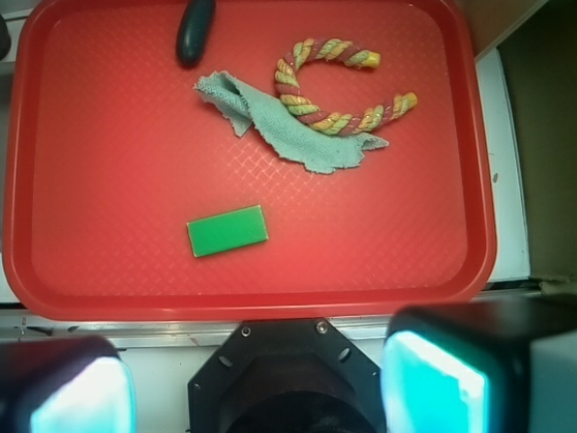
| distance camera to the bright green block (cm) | 26.4 |
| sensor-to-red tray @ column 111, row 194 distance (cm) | 26.3 |
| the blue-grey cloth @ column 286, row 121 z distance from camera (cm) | 26.5 |
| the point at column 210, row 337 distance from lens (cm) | 26.6 |
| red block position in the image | Red block not visible. |
